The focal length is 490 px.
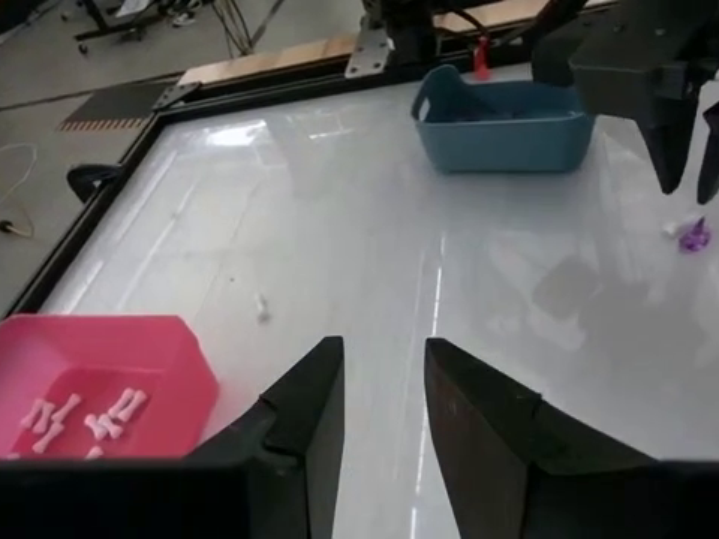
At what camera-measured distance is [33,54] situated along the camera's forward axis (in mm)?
4331

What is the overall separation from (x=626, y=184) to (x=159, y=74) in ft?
11.254

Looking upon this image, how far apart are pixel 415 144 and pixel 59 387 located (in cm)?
39.9

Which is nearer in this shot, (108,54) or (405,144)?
(405,144)

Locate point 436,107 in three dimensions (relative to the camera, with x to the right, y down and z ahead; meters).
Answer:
(0.074, -0.158, 0.476)

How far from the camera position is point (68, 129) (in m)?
2.988

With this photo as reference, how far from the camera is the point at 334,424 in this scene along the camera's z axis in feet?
0.268

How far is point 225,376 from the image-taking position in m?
0.367

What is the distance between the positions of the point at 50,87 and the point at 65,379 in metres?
4.132

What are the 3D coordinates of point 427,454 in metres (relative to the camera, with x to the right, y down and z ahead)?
(0.041, 0.111, 0.291)

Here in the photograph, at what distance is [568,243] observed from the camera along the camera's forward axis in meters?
0.369

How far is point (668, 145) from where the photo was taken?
0.293m

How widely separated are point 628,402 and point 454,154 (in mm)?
242

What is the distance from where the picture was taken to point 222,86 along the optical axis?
692 millimetres

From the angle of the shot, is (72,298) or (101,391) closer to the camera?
(101,391)

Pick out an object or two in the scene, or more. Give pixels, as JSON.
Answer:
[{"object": "grey-blue bin", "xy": [502, 122]}]

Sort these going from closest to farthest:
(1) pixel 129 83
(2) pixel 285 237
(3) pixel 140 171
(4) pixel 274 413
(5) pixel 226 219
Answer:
(4) pixel 274 413, (2) pixel 285 237, (5) pixel 226 219, (3) pixel 140 171, (1) pixel 129 83

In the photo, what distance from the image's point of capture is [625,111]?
9.10 inches
